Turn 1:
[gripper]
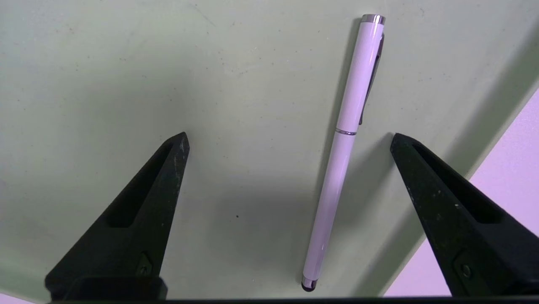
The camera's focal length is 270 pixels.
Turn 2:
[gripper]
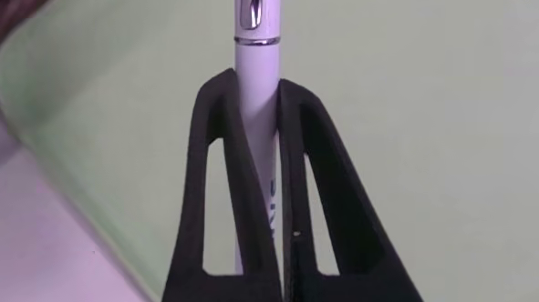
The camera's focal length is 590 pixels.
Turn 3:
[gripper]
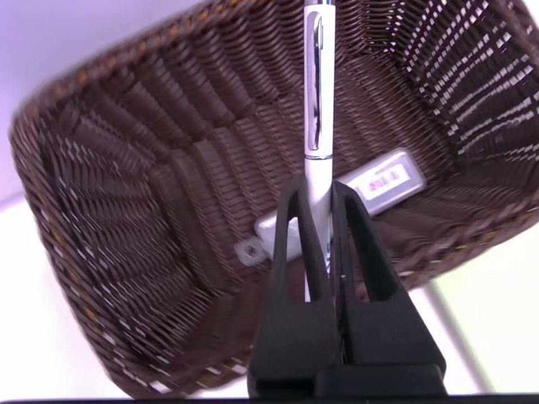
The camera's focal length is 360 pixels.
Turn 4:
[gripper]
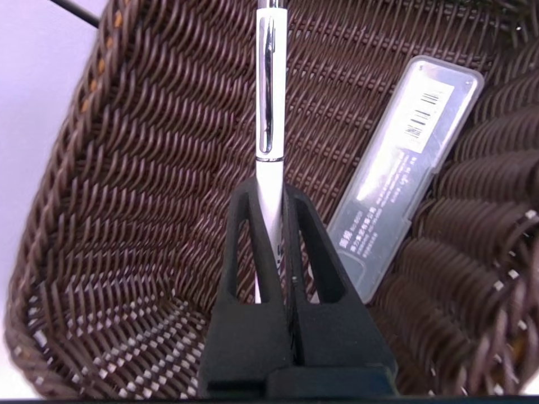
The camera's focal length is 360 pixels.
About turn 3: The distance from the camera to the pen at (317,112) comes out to 107 mm.
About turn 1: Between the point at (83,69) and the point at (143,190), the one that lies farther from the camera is the point at (83,69).
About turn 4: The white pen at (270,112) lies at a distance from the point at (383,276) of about 120 mm.
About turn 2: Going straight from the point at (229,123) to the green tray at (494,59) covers 215 mm.
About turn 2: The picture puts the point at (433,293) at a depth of 276 mm.
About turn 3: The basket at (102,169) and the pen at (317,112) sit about 203 mm from each other.
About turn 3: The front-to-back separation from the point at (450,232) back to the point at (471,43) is 34 mm.
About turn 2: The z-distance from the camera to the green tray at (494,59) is 280 mm.
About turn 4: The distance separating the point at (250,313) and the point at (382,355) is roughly 26 mm.
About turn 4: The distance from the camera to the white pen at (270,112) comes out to 108 mm.
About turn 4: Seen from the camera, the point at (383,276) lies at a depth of 190 mm.
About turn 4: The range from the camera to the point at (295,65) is 233 mm.
